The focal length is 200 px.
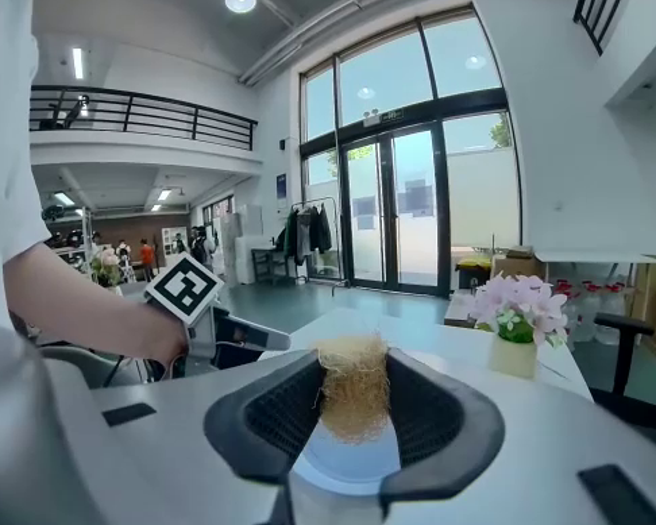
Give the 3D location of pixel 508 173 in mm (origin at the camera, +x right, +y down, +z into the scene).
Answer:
(2095, -1036, 1705)

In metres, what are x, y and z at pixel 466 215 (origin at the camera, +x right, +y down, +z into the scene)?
(1.714, -0.579, 2.137)

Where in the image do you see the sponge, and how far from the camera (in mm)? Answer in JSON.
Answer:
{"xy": [355, 400], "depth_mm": 94}

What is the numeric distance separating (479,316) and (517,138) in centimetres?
257.1

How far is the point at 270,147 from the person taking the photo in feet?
12.439

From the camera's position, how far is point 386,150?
2641mm

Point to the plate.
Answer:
[348,464]

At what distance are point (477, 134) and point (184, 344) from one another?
121.39 inches

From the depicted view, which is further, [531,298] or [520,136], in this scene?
[520,136]

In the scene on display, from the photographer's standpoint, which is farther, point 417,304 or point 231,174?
point 231,174

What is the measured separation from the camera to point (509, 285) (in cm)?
27.7

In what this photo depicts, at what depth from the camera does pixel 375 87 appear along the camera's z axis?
2.517 meters

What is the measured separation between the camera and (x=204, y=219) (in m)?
6.420

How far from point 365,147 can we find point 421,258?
191.2 centimetres

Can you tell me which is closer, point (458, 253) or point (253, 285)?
point (458, 253)

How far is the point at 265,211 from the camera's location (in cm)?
418.4

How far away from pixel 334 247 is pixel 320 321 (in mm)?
2823

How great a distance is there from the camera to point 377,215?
2.928 m

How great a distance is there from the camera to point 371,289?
3.174 metres
